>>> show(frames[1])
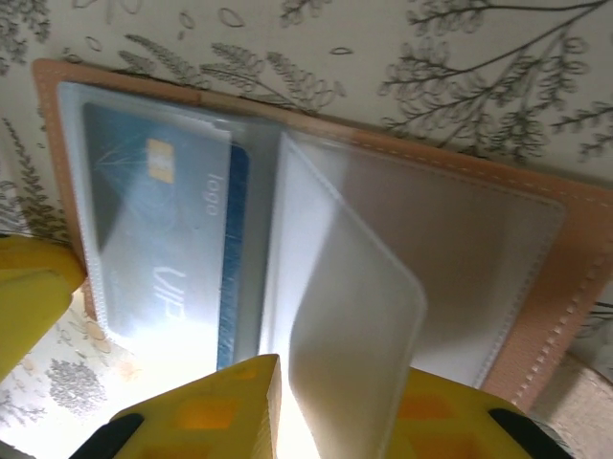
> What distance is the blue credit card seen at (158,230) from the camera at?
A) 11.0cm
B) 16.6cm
A) 11.0cm
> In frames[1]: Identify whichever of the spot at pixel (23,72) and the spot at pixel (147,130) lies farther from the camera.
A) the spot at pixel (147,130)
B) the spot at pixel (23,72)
B) the spot at pixel (23,72)
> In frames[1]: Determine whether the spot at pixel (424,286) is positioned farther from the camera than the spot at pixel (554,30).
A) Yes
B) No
A) Yes
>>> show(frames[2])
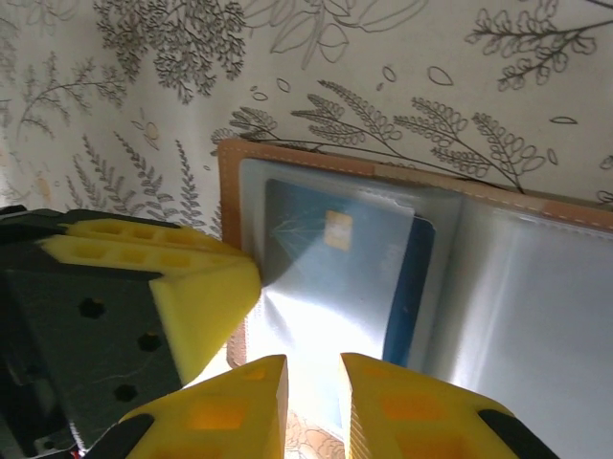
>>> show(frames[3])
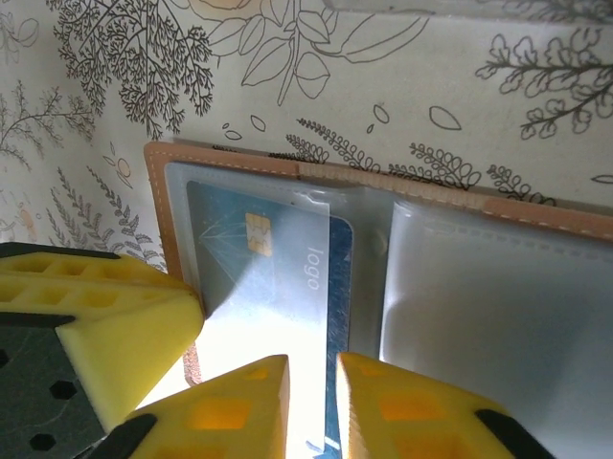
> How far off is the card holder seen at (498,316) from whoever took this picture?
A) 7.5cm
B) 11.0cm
A) 7.5cm
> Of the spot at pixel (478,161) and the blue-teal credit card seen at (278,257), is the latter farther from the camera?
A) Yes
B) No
A) Yes
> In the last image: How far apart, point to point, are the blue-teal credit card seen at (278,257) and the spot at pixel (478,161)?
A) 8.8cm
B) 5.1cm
B) 5.1cm
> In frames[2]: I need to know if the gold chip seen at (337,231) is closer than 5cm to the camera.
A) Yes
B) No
B) No
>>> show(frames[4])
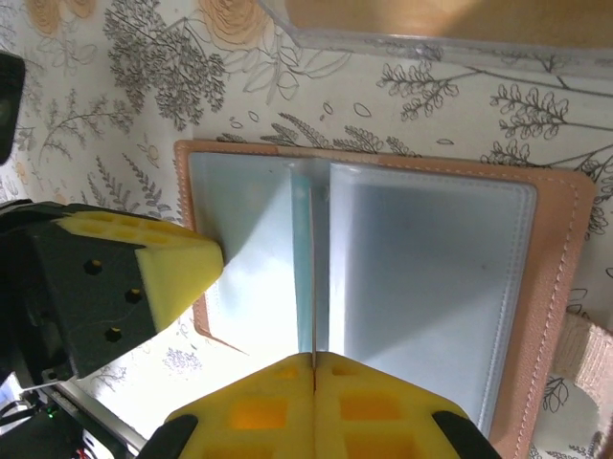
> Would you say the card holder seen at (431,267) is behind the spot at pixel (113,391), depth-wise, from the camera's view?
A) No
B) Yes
A) No
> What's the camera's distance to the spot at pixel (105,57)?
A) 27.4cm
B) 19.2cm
B) 19.2cm
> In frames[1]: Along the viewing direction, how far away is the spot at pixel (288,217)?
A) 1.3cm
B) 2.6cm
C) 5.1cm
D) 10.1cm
D) 10.1cm
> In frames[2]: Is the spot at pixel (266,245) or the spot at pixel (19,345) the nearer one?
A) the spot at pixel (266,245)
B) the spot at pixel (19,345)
B) the spot at pixel (19,345)
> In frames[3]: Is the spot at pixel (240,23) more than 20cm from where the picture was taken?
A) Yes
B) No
B) No
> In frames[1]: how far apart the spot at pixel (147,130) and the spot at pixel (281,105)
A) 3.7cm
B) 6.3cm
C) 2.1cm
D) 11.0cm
A) 3.7cm
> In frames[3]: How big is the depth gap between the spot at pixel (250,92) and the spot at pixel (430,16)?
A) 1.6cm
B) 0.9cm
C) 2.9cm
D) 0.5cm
C) 2.9cm
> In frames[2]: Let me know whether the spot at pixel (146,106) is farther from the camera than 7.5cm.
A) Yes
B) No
A) Yes
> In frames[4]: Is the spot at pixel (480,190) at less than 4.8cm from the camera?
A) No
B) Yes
A) No
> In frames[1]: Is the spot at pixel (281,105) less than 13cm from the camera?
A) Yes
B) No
A) Yes
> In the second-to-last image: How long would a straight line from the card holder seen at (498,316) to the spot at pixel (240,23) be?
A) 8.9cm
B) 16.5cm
A) 8.9cm
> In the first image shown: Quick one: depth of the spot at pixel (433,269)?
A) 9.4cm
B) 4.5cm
A) 9.4cm
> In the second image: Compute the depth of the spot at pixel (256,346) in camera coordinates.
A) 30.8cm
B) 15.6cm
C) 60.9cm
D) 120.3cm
B) 15.6cm
